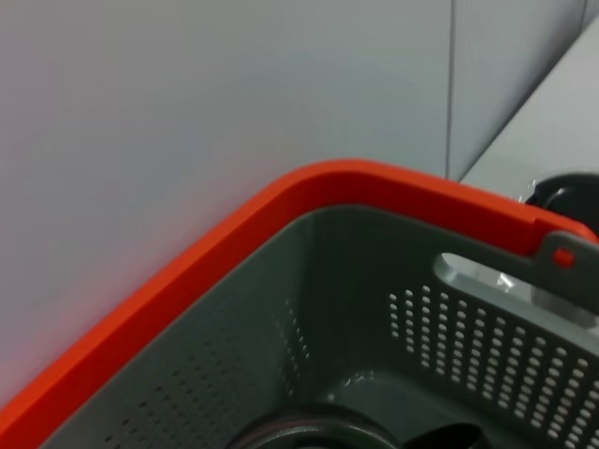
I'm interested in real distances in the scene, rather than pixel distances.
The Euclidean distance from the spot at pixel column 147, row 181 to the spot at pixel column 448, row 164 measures 30.8 centimetres.
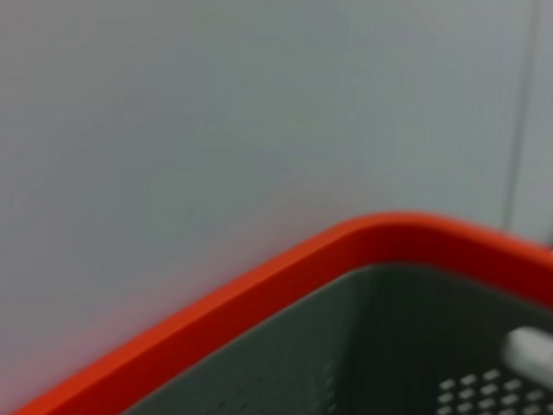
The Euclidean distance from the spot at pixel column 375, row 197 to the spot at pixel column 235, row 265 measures 9.6 centimetres.
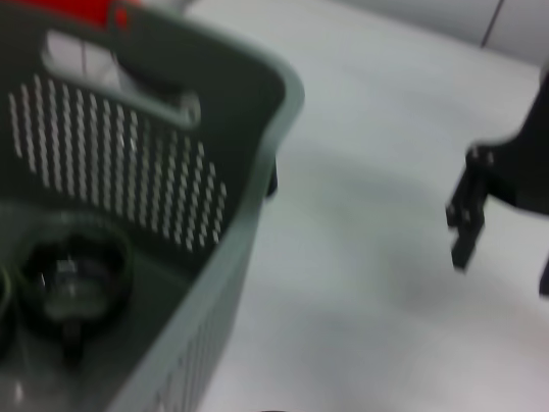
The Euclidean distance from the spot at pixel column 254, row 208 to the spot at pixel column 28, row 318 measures 20.0 centimetres.
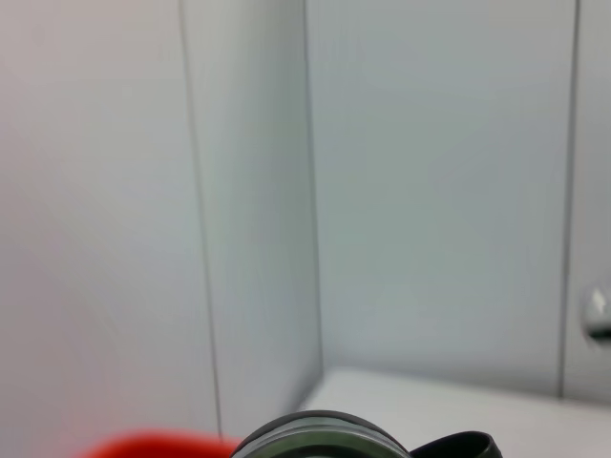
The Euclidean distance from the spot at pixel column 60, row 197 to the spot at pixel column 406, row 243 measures 62.8 centimetres.
